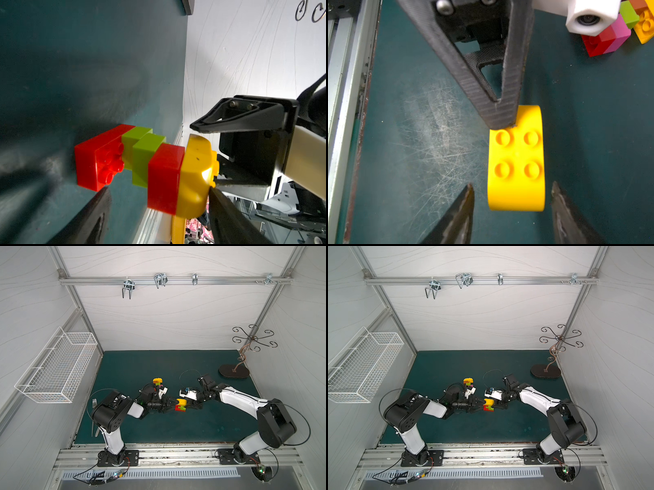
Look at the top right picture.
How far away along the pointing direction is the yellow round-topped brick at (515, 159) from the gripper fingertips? Approx. 0.6 cm
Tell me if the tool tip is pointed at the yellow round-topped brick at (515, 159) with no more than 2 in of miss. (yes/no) Yes
